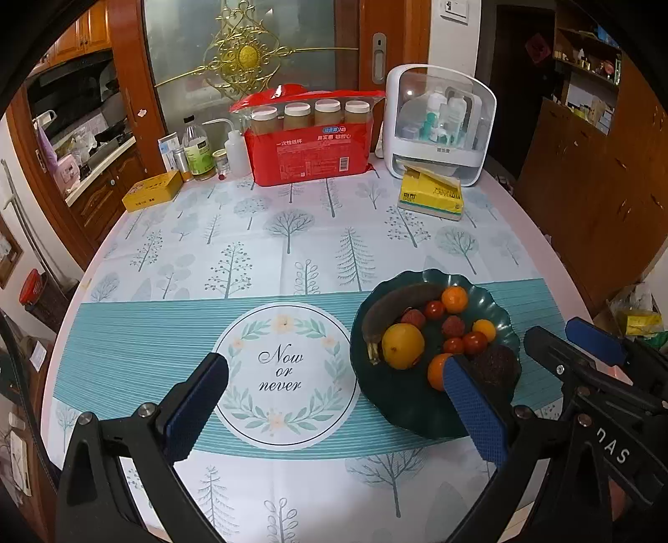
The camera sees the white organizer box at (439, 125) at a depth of four hundred eighty-six millimetres.
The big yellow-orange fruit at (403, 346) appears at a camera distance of two hundred seventy-one millimetres.
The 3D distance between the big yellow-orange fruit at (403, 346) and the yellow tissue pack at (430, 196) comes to three hundred thirty millimetres.
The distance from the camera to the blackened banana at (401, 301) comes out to three hundred twenty-five millimetres.
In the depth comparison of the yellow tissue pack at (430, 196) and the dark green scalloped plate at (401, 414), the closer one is the dark green scalloped plate.
